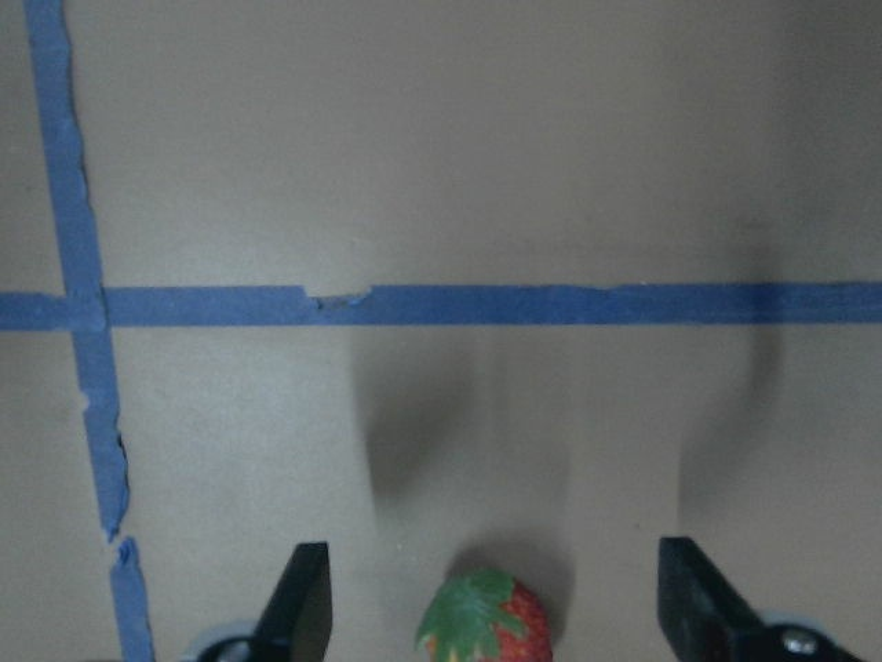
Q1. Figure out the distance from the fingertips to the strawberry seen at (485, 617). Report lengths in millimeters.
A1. 13 millimeters

